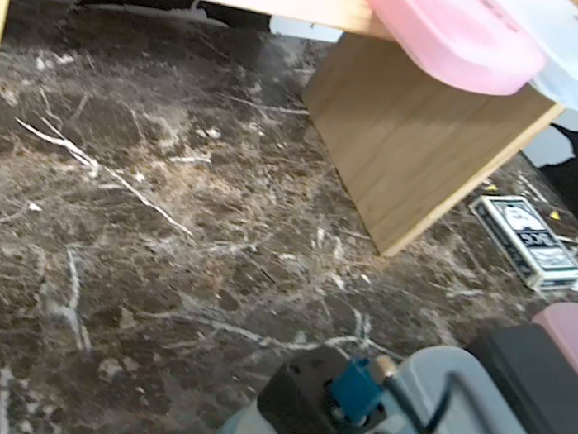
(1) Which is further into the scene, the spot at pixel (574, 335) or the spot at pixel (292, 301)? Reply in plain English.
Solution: Of the spot at pixel (574, 335) and the spot at pixel (292, 301), the one with the larger depth is the spot at pixel (574, 335).
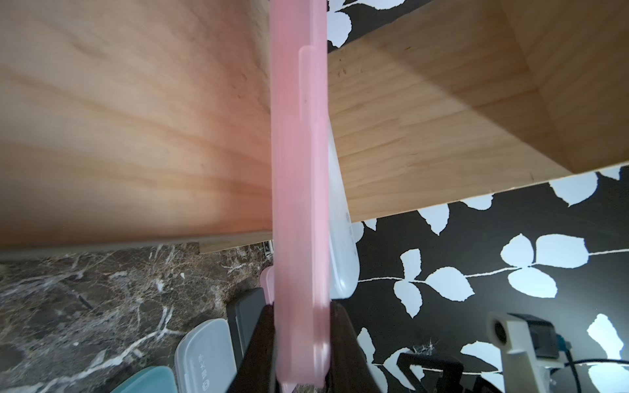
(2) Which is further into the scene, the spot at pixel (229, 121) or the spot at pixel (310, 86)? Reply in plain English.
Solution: Of the spot at pixel (229, 121) and the spot at pixel (310, 86), the one with the larger depth is the spot at pixel (229, 121).
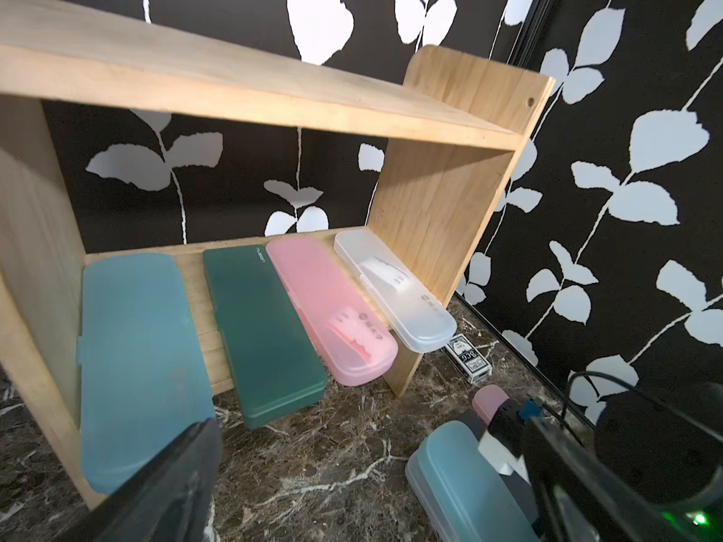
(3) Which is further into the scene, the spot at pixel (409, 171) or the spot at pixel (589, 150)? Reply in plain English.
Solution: Of the spot at pixel (409, 171) and the spot at pixel (589, 150), the one with the larger depth is the spot at pixel (589, 150).
